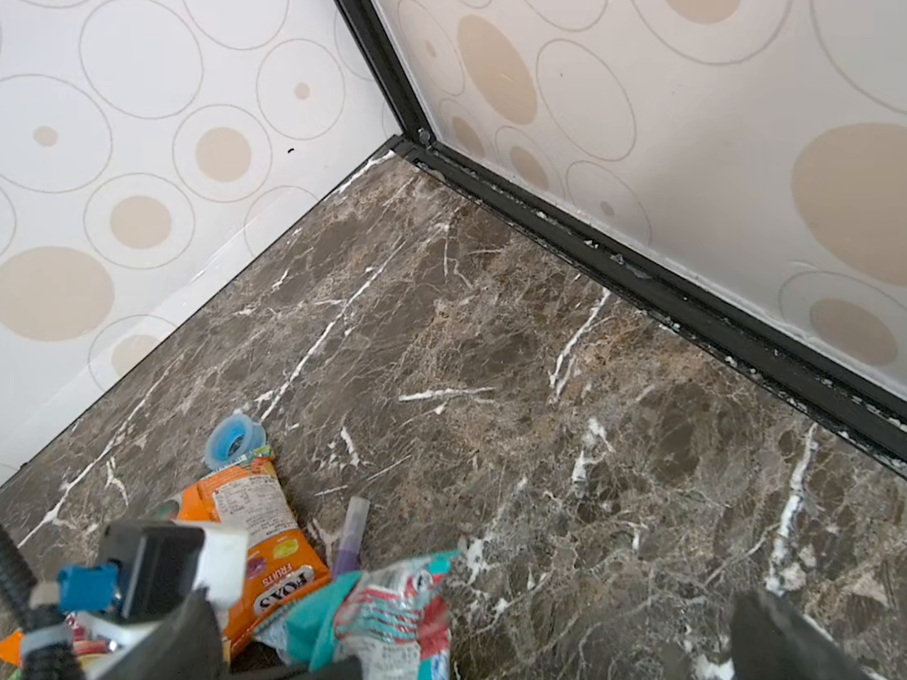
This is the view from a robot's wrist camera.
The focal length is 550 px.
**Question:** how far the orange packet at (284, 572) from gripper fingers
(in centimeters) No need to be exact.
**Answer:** 34cm

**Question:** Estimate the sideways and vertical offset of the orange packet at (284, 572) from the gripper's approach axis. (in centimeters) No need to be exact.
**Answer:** 13cm left / 23cm down

